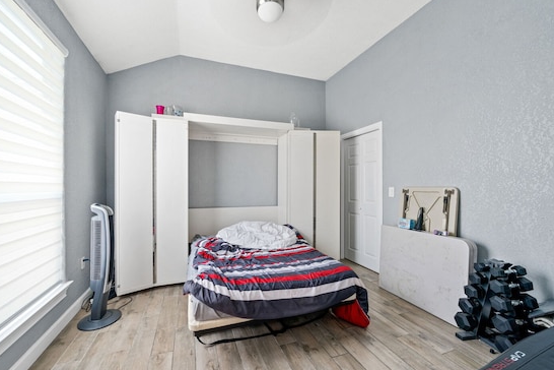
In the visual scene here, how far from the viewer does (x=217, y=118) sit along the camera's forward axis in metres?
3.04

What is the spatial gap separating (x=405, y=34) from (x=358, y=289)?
2826 millimetres

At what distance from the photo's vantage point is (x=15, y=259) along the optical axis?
1377 millimetres

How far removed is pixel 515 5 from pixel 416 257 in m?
2.20

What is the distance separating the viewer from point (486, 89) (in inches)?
85.0

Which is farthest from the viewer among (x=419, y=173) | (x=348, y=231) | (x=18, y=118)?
(x=348, y=231)

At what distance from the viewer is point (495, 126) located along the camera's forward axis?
2.10 metres

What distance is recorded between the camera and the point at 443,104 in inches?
98.0

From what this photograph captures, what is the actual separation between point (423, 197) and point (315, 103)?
2421mm

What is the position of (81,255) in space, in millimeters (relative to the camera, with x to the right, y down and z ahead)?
(-1929, 694, 2222)

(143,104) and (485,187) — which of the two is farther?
(143,104)

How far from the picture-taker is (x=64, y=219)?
1921 millimetres

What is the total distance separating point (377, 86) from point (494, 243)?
7.08 ft

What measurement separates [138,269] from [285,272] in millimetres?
1765

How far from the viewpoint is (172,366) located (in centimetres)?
154

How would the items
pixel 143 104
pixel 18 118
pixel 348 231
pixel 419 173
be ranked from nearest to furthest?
1. pixel 18 118
2. pixel 419 173
3. pixel 143 104
4. pixel 348 231

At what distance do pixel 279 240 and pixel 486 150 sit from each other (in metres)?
2.09

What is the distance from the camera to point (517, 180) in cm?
196

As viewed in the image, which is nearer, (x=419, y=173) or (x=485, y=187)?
(x=485, y=187)

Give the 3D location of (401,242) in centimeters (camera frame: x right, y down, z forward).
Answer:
(132, 62, 266)

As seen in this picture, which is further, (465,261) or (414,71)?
(414,71)

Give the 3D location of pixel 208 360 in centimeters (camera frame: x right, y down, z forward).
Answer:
(-48, 121, 161)

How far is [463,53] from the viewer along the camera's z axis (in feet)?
7.61
